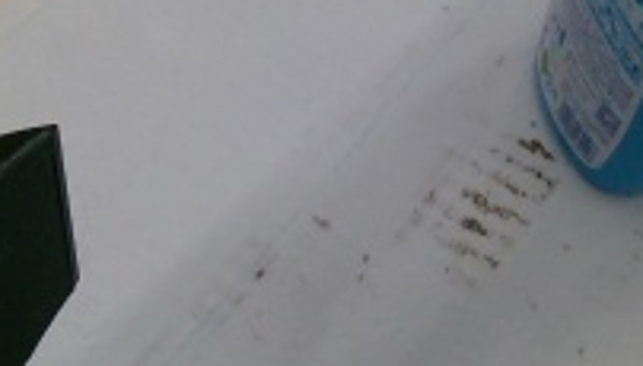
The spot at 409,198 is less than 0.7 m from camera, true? Yes
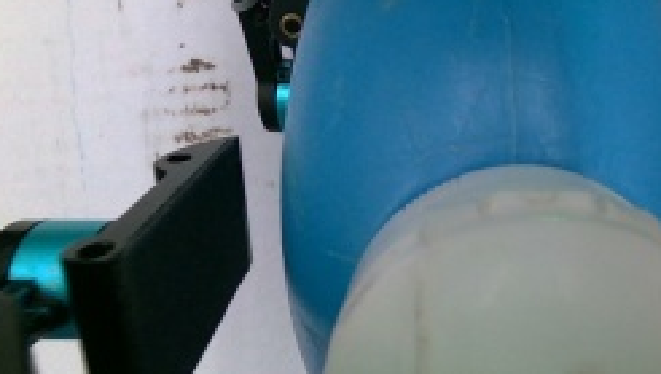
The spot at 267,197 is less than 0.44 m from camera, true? Yes
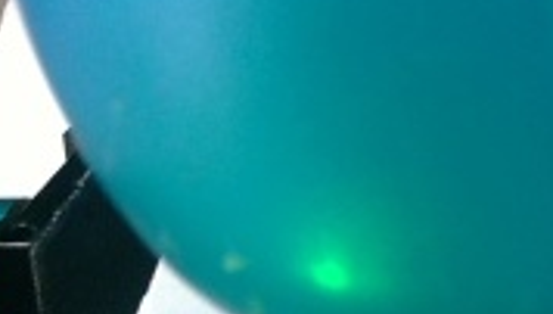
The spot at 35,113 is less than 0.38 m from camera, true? Yes
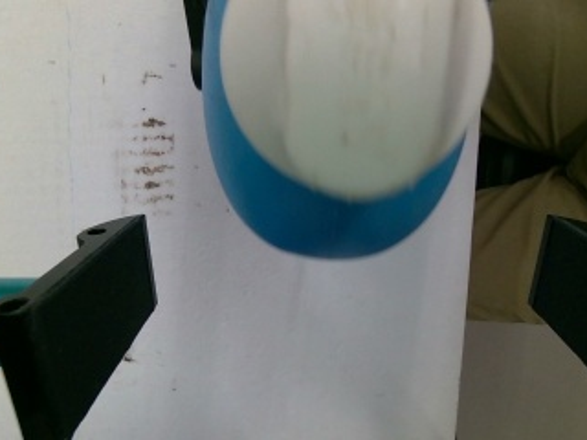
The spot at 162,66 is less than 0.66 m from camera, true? Yes
